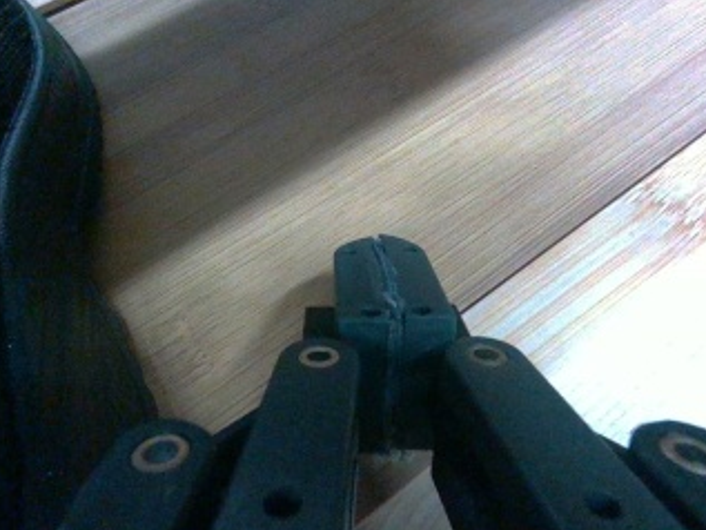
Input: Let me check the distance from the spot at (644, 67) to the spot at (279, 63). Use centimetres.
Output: 11.2 centimetres
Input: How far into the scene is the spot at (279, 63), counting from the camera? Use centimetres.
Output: 16.0 centimetres
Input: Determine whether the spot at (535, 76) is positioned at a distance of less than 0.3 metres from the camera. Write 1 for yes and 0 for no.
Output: 1
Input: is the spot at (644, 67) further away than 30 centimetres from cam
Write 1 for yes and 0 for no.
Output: 0
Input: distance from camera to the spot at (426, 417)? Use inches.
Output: 3.2 inches
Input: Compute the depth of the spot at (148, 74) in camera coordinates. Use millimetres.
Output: 162 millimetres
